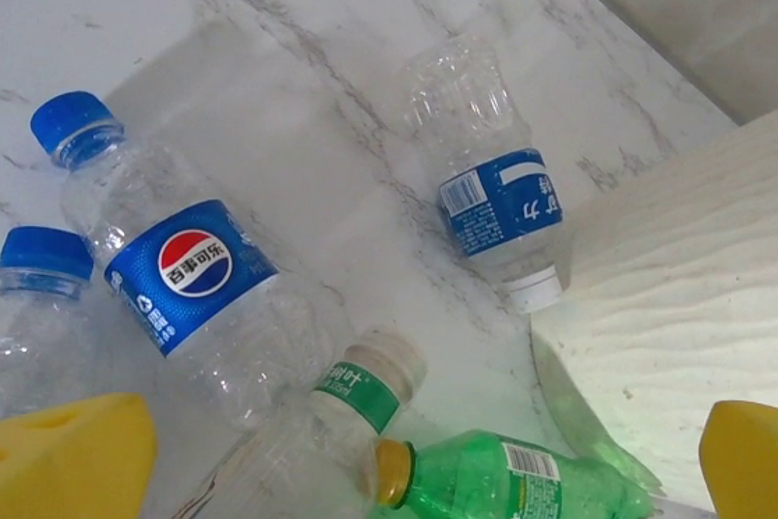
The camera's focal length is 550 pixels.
If you stood in front of the camera looking at it, would the blue label at 193,264 be on your right?
Answer: yes
Which direction word would mislead someone about where the blue label at 193,264 is relative to the bottle at 509,501, right or left?
Answer: right
If a reach ended at the bottle at 509,501 instead of the green label at 347,382, which way must the arm go to fix it, left or right?
Answer: left
